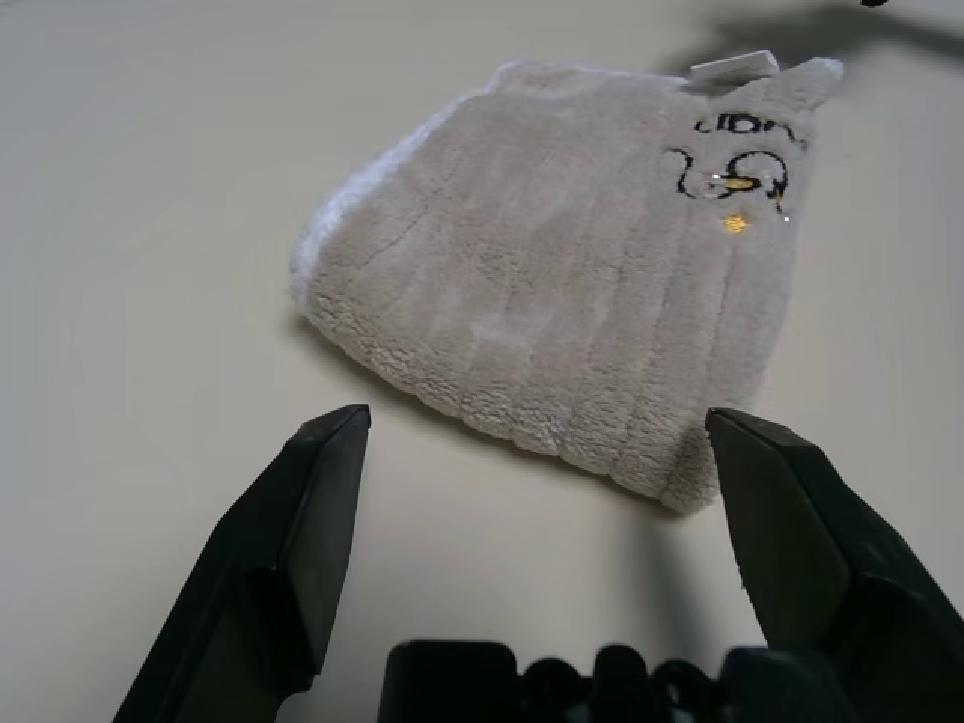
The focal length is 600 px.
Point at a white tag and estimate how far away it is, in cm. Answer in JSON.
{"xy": [741, 68], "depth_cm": 20.3}
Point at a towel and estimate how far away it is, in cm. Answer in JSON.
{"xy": [561, 264], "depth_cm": 15.8}
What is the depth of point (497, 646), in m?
0.06
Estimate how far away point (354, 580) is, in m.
0.14
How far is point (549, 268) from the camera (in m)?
0.16
